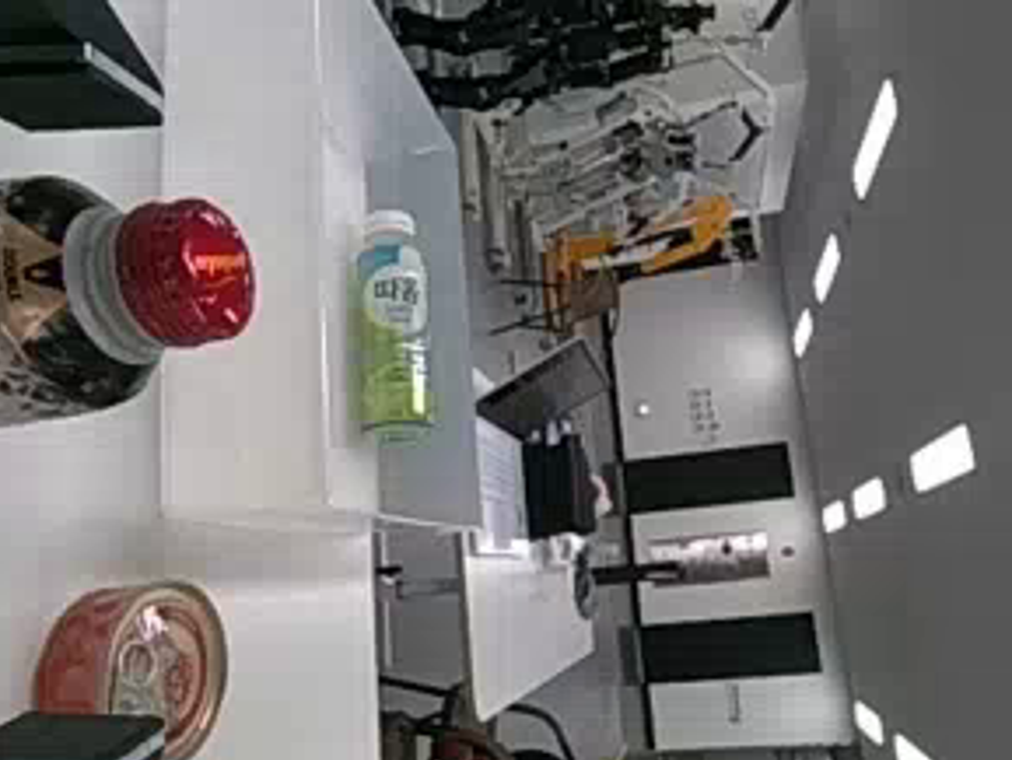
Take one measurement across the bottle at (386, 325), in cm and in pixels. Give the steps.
Actual size ≈ 5.4 cm
Endpoints: (357, 327), (427, 324)
Size in the image = √((427 − 357)² + (327 − 324)²) = 70 px
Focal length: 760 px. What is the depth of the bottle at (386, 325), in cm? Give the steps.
Depth = focal length × actual size / size in the image = 760 × 5.4 / 70 = 58.6 cm
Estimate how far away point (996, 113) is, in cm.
360.0
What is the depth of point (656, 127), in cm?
423.8
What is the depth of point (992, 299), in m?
3.877
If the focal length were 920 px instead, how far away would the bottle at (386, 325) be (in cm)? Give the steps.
Depth = focal length × actual size / size in the image = 920 × 5.4 / 70 = 71.0 cm
